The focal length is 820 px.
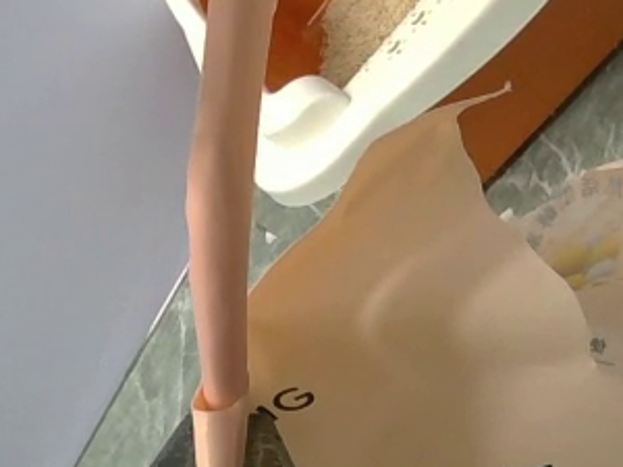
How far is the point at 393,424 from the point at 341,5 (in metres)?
0.584

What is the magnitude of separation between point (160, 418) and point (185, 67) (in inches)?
11.54

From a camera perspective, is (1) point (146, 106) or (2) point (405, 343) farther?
(1) point (146, 106)

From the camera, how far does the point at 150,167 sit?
70.0 cm

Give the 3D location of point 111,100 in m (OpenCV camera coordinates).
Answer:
(-0.164, -0.107, 0.670)

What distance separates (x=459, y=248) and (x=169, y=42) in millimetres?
589

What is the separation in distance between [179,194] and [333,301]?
0.600 metres

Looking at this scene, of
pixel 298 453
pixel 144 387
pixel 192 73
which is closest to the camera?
pixel 298 453

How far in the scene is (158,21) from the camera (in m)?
0.676

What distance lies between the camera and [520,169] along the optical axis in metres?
0.449

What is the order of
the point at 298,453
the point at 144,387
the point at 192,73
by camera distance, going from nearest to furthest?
the point at 298,453 < the point at 144,387 < the point at 192,73

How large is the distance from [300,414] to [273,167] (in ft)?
0.927

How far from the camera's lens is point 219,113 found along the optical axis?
0.289 feet

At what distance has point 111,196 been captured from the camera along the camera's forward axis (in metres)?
0.688

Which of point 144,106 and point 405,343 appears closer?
point 405,343

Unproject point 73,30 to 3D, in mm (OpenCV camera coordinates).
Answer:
(-185, -157, 642)

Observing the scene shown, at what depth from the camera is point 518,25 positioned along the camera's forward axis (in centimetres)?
35.3

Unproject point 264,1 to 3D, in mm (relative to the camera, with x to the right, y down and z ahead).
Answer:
(-5, -23, 85)

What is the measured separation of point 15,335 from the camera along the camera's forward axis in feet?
2.205

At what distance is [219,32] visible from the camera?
0.282 feet

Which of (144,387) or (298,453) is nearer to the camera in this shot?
(298,453)

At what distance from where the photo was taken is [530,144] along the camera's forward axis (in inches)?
17.83

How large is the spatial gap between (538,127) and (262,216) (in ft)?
0.815
